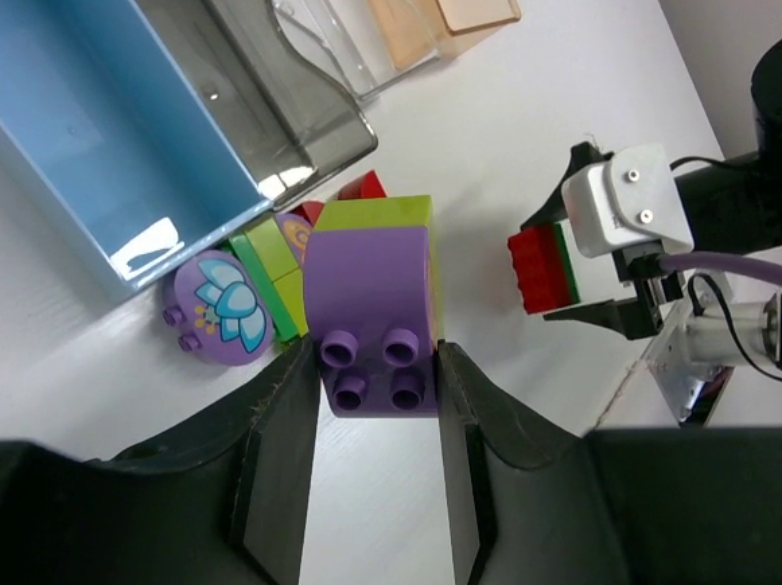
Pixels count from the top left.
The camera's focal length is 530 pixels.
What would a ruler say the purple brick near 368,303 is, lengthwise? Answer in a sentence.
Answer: It measures roughly 5.2 cm.
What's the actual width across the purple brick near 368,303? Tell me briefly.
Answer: Just about 3.2 cm.
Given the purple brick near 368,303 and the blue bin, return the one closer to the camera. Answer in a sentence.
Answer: The purple brick is the nearer one.
